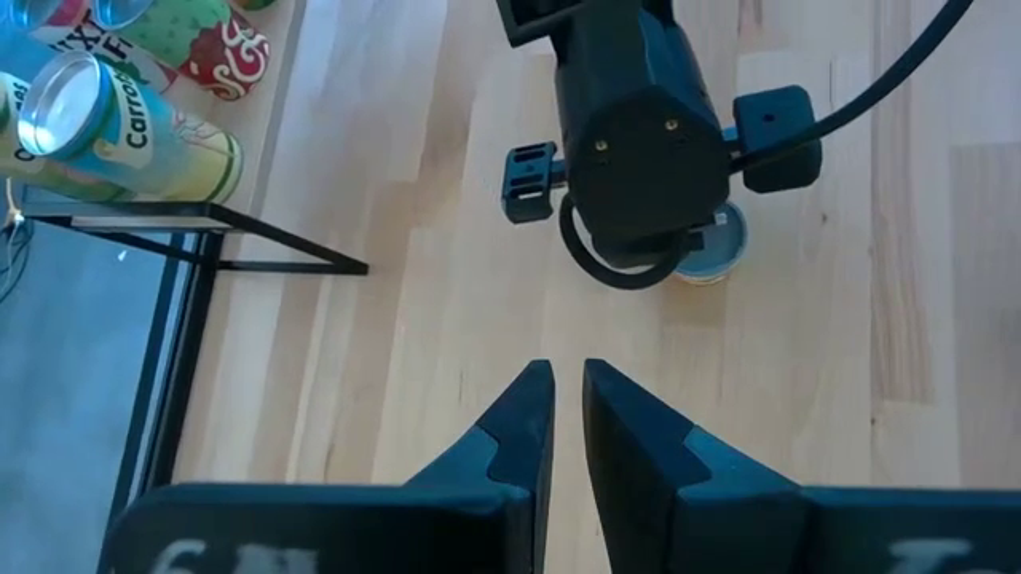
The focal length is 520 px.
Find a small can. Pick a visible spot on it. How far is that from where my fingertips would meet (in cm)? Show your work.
Where the fingertips would meet: at (563, 382), depth: about 11.0 cm
Small can: at (98, 121), depth: about 29.3 cm
Ahead = object depth - fingertip depth = 29.3 - 11.0 = 18.3 cm
Right of the fingertips: about -25.0 cm
Down from the fingertips: about -11.7 cm
Total distance = sqrt(ahead^2 + right^2 + down^2) = sqrt(18.3^2 + (-25.0)^2 + (-11.7)^2) = 33.1 cm
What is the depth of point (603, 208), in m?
0.21
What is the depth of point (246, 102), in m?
0.39
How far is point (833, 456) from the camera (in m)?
0.34
